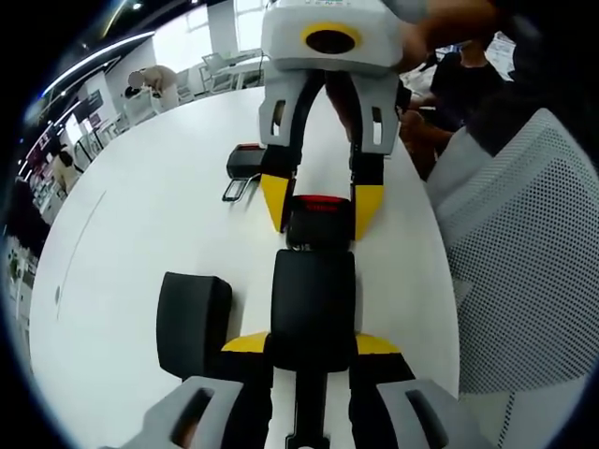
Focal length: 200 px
depth check: the point at [400, 162] vs the point at [166, 274], which is farther The point at [400, 162].
Kindly provide the distance between the point at [400, 162] and the point at [428, 293]. Use inches. Approx. 6.8 inches.
Which of the point at [251, 320] or the point at [153, 152] is the shorter distance from the camera? The point at [251, 320].
How far is the point at [206, 325] from where the picture was taken? Use inches. Approx. 4.1 inches.
Please tell me the depth of the point at [428, 293] as seen from the camera. Use inches. Approx. 5.5 inches.
How far is the point at [261, 196] from where the picture was taken? Use inches. Approx. 7.6 inches.
